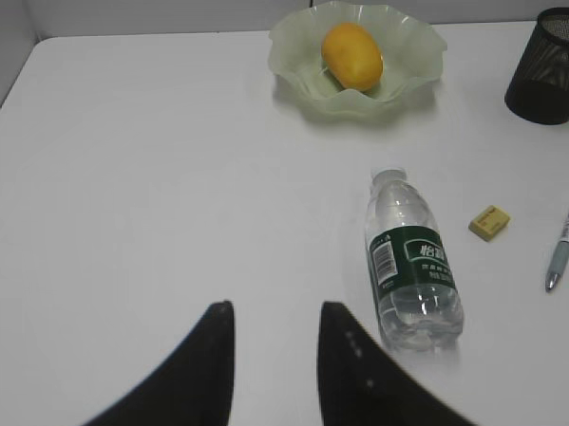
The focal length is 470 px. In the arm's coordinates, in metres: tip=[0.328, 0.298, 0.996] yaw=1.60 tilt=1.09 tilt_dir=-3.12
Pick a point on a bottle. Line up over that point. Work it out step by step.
Bottle: at (420, 312)
Spot straight below the gripper: below the image
Offset right in the image ~ 0.111 m
Offset up in the image ~ 0.117 m
Image right, in the arm's axes = (cos(yaw), sin(yaw)) = (cos(1.60), sin(1.60)) = (-0.029, 1.000)
Image up, in the arm's axes = (-sin(yaw), cos(yaw)) = (-1.000, -0.029)
Move = offset right * image right + offset up * image up = 0.111 * (-0.029, 1.000) + 0.117 * (-1.000, -0.029) = (-0.120, 0.108) m
Goal = tip + move = (0.328, 0.298) + (-0.120, 0.108) = (0.208, 0.406) m
Length of the move = sqrt((-0.120)**2 + 0.108**2) = 0.161 m
Lined up to begin with (within 0.02 m)? 0.161 >= 0.02, so no
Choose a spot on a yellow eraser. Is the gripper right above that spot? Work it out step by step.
Yellow eraser: at (494, 218)
Spot straight below the gripper: below the image
Offset right in the image ~ 0.213 m
Offset up in the image ~ 0.234 m
Image right, in the arm's axes = (cos(yaw), sin(yaw)) = (cos(1.60), sin(1.60)) = (-0.029, 1.000)
Image up, in the arm's axes = (-sin(yaw), cos(yaw)) = (-1.000, -0.029)
Move = offset right * image right + offset up * image up = 0.213 * (-0.029, 1.000) + 0.234 * (-1.000, -0.029) = (-0.240, 0.206) m
Goal = tip + move = (0.328, 0.298) + (-0.240, 0.206) = (0.088, 0.504) m
Length of the move = sqrt((-0.240)**2 + 0.206**2) = 0.316 m
Lined up (within 0.02 m)? 0.316 >= 0.02, so no
